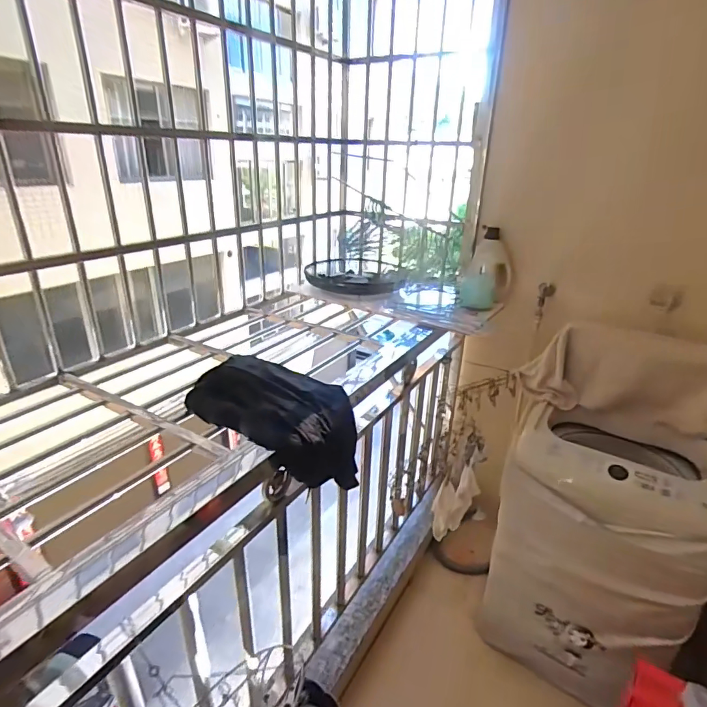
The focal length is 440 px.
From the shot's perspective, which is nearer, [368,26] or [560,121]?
[560,121]

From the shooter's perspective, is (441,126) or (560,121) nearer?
(560,121)

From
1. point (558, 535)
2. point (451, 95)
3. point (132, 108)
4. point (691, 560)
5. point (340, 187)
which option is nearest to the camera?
point (691, 560)

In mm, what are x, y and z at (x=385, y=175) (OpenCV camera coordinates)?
(133, -749, 1864)

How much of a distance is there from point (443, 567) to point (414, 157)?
171.1 centimetres

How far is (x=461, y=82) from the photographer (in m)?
1.646

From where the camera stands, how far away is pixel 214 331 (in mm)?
1538

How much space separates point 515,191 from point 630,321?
635 mm

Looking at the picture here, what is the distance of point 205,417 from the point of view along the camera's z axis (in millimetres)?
1016

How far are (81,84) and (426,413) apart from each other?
1.404 metres

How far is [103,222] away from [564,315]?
1.563 meters

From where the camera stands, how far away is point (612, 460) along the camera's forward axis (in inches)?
46.85

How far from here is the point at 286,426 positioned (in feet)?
2.957

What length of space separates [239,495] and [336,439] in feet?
0.783

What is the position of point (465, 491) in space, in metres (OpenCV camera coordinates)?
(0.325, 0.400, 1.281)

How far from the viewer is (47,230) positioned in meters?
1.120

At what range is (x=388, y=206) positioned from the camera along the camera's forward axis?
1.891 metres

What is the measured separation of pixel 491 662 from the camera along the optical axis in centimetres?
150.6

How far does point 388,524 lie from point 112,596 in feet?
3.838

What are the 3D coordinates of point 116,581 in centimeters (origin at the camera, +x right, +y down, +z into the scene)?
(-33.8, 32.5, 63.3)

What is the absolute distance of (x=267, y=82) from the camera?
1.526m

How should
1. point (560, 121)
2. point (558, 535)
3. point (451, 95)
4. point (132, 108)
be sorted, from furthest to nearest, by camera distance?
1. point (451, 95)
2. point (560, 121)
3. point (558, 535)
4. point (132, 108)

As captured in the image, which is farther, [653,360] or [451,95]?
[451,95]
